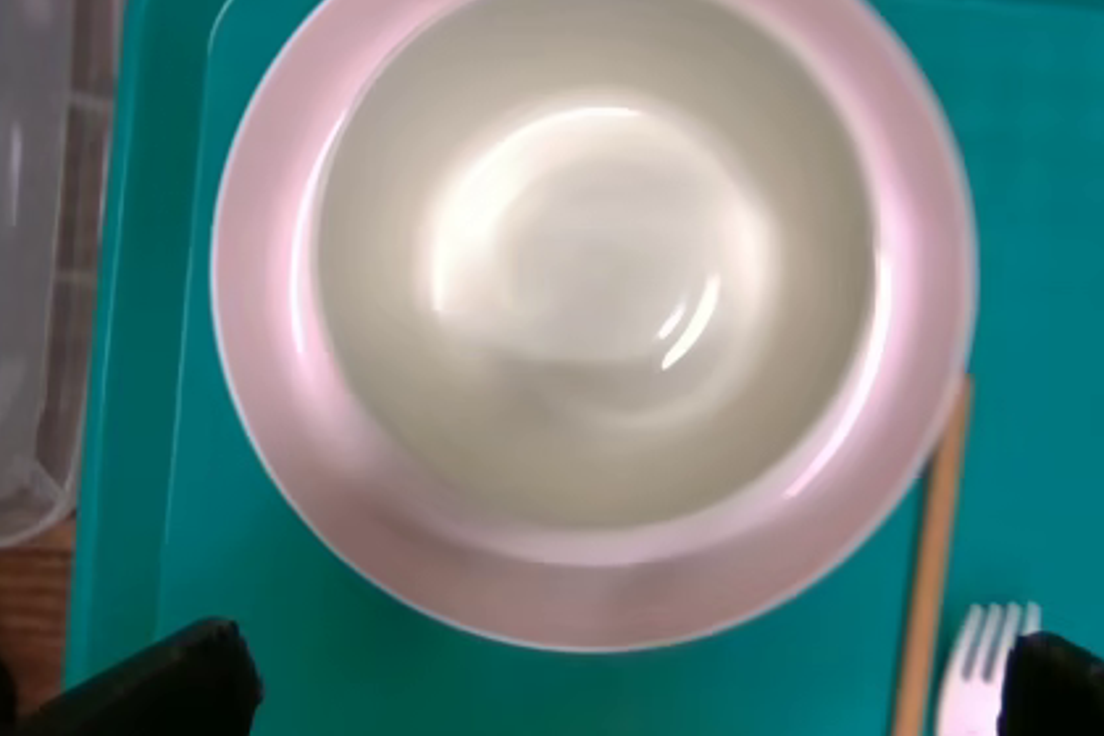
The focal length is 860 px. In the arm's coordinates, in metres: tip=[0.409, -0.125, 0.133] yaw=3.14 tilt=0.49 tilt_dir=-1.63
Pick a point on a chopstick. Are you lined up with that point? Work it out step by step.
Chopstick: pixel (947, 463)
Spot straight below the gripper: (610, 512)
Error right in the picture ≈ 0.089 m
Error up in the picture ≈ 0.013 m
Picture right, in the arm's axes = (cos(yaw), sin(yaw)) = (cos(3.14), sin(3.14)) = (-1.000, 0.002)
Picture up, in the arm's axes = (-sin(yaw), cos(yaw)) = (-0.002, -1.000)
Move = error right * picture right + error up * picture up = 0.089 * (-1.000, 0.002) + 0.013 * (-0.002, -1.000) = (-0.089, -0.013) m
Goal = tip + move = (0.409, -0.125) + (-0.089, -0.013) = (0.320, -0.138) m
Length of the move = sqrt((-0.089)^2 + (-0.013)^2) = 0.090 m
Lined up (within 0.02 m)? 0.090 >= 0.02, so no
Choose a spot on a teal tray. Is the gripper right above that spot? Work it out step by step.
Teal tray: pixel (1097, 51)
Spot straight below the gripper: (610, 512)
Error right in the picture ≈ 0.131 m
Error up in the picture ≈ 0.126 m
Picture right, in the arm's axes = (cos(yaw), sin(yaw)) = (cos(3.14), sin(3.14)) = (-1.000, 0.002)
Picture up, in the arm's axes = (-sin(yaw), cos(yaw)) = (-0.002, -1.000)
Move = error right * picture right + error up * picture up = 0.131 * (-1.000, 0.002) + 0.126 * (-0.002, -1.000) = (-0.131, -0.126) m
Goal = tip + move = (0.409, -0.125) + (-0.131, -0.126) = (0.278, -0.251) m
Length of the move = sqrt((-0.131)^2 + (-0.126)^2) = 0.182 m
Lined up (within 0.02 m)? 0.182 >= 0.02, so no
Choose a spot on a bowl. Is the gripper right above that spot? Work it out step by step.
Bowl: pixel (595, 253)
Spot straight below the gripper: (610, 512)
Error right in the picture ≈ -0.005 m
Error up in the picture ≈ 0.068 m
Picture right, in the arm's axes = (cos(yaw), sin(yaw)) = (cos(3.14), sin(3.14)) = (-1.000, 0.002)
Picture up, in the arm's axes = (-sin(yaw), cos(yaw)) = (-0.002, -1.000)
Move = error right * picture right + error up * picture up = -0.005 * (-1.000, 0.002) + 0.068 * (-0.002, -1.000) = (0.005, -0.068) m
Goal = tip + move = (0.409, -0.125) + (0.005, -0.068) = (0.414, -0.193) m
Length of the move = sqrt(0.005^2 + (-0.068)^2) = 0.068 m
Lined up (within 0.02 m)? 0.068 >= 0.02, so no
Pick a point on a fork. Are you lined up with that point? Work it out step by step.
Fork: pixel (971, 692)
Spot straight below the gripper: (610, 512)
Error right in the picture ≈ 0.095 m
Error up in the picture ≈ -0.046 m
Picture right, in the arm's axes = (cos(yaw), sin(yaw)) = (cos(3.14), sin(3.14)) = (-1.000, 0.002)
Picture up, in the arm's axes = (-sin(yaw), cos(yaw)) = (-0.002, -1.000)
Move = error right * picture right + error up * picture up = 0.095 * (-1.000, 0.002) + (-0.046) * (-0.002, -1.000) = (-0.095, 0.046) m
Goal = tip + move = (0.409, -0.125) + (-0.095, 0.046) = (0.314, -0.079) m
Length of the move = sqrt((-0.095)^2 + 0.046^2) = 0.106 m
Lined up (within 0.02 m)? 0.106 >= 0.02, so no
